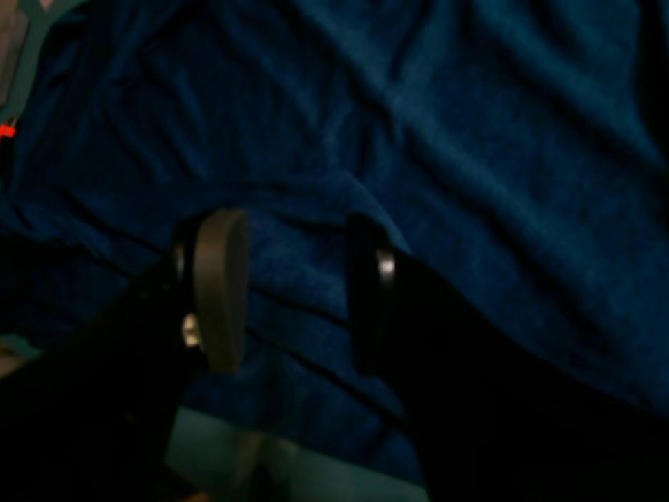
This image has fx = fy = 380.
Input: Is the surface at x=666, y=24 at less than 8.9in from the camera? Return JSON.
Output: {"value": true}
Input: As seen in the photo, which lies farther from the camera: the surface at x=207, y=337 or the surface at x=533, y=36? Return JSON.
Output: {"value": "surface at x=533, y=36"}
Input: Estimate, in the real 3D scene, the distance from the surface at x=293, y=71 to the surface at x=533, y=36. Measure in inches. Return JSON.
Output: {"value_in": 5.1}
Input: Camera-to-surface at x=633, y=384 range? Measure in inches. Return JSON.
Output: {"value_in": 5.6}
